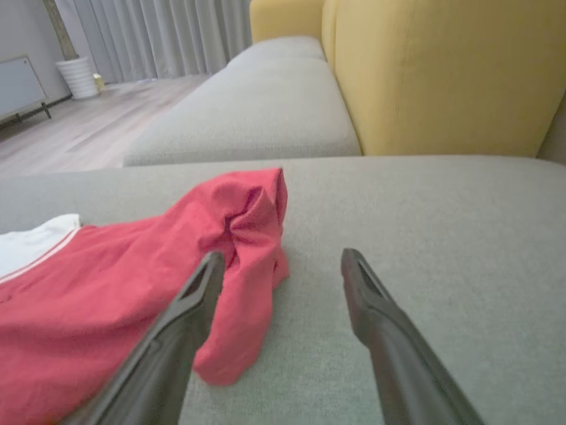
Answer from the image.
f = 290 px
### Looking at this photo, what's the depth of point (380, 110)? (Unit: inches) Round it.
about 23 in

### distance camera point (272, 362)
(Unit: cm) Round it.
about 19 cm

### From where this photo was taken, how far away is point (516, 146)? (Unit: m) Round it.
about 0.54 m

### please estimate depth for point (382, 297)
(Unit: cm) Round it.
about 8 cm

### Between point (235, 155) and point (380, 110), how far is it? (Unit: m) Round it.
about 0.30 m

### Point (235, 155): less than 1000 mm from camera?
yes

